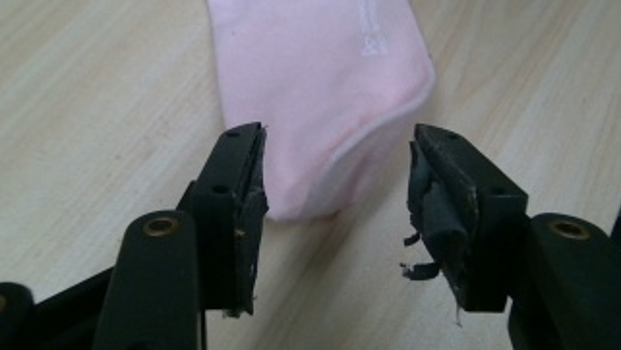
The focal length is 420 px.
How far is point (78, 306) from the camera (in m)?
0.065
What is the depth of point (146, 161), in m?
0.146
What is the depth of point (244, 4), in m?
0.173
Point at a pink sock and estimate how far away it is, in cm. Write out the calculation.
Pixel: (325, 66)
Opposite edges: (217, 68), (416, 28)
Apparent size = sqrt((416 - 217)^2 + (68 - 28)^2) = 203 px
Actual size ≈ 7.9 cm
Depth = focal length * actual size / apparent size = 420 * 7.9 / 203 = 16.3 cm
